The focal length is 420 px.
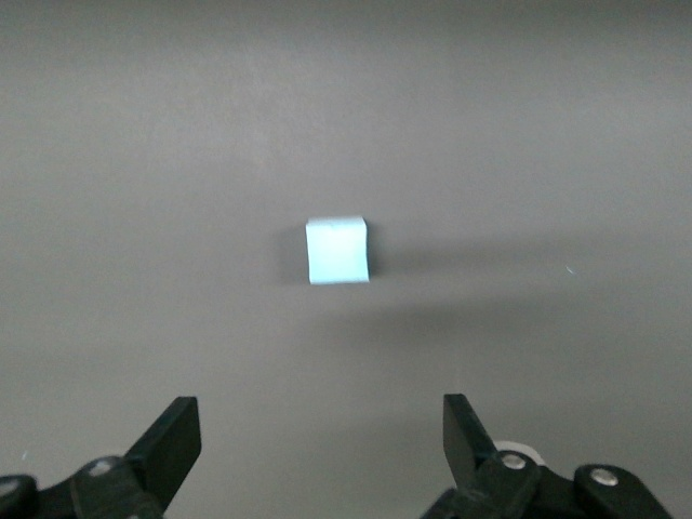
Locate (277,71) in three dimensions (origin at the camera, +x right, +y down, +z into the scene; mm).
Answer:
(-76, -203, 440)

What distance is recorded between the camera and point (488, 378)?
0.520 metres

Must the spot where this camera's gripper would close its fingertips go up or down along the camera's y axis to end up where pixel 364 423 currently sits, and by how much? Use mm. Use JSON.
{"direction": "down", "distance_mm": 140}

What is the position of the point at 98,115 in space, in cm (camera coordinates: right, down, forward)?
(-26.9, -16.0, 44.6)

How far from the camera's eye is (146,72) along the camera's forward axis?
43.8 centimetres

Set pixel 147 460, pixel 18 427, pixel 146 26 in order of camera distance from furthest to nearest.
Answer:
pixel 18 427 → pixel 146 26 → pixel 147 460

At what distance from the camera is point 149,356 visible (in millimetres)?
507

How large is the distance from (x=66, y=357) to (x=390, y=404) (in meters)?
0.402

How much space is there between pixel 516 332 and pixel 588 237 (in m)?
0.139

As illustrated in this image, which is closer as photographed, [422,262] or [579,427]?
[422,262]

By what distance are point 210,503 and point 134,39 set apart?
1.859 feet

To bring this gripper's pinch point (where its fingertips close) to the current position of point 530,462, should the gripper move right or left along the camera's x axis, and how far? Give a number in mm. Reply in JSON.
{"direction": "right", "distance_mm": 57}

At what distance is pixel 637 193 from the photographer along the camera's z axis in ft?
1.551

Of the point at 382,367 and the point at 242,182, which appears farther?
the point at 382,367

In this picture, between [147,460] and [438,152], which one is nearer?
[147,460]

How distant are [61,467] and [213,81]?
0.521 m

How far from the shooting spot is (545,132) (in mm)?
457

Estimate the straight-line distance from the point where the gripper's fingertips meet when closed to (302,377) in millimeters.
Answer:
364

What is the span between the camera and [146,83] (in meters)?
0.441

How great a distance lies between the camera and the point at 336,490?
0.552m

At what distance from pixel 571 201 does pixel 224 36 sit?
41.9 centimetres

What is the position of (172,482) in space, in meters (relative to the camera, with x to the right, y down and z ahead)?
(-0.055, 0.068, 0.128)

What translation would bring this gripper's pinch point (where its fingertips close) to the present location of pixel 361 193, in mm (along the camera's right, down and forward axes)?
(24, -142, 305)

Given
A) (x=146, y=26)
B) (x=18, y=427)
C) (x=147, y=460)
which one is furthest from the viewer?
(x=18, y=427)

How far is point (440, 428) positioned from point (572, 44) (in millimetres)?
468

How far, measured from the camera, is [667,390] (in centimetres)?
52.7

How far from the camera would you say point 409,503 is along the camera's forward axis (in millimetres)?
557
